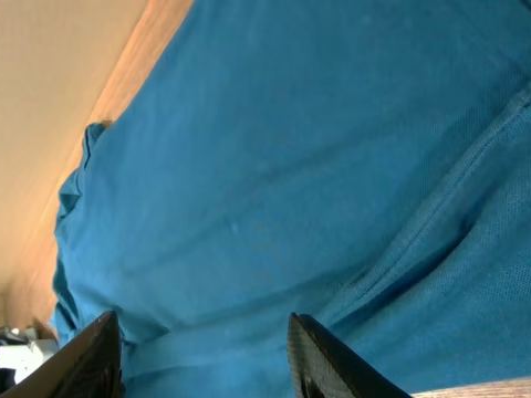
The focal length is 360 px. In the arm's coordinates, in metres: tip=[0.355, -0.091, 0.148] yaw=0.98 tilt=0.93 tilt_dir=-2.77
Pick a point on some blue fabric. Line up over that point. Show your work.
Blue fabric: at (322, 177)
Where the gripper would land: (422, 270)
Error right in the image: about -0.063 m
Error up in the image: about 0.058 m
Image right, in the arm's axes = (cos(yaw), sin(yaw)) = (cos(0.98), sin(0.98)) = (0.557, 0.830)
Image up, in the arm's axes = (-sin(yaw), cos(yaw)) = (-0.830, 0.557)
Move = error right * image right + error up * image up = -0.063 * (0.557, 0.830) + 0.058 * (-0.830, 0.557) = (-0.083, -0.020) m
Target = tip + move = (0.355, -0.091) + (-0.083, -0.020) = (0.272, -0.111) m
Distance to move = sqrt((-0.083)^2 + (-0.020)^2) = 0.085 m
Lined up before moving (within 0.02 m)? 0.085 >= 0.02, so no
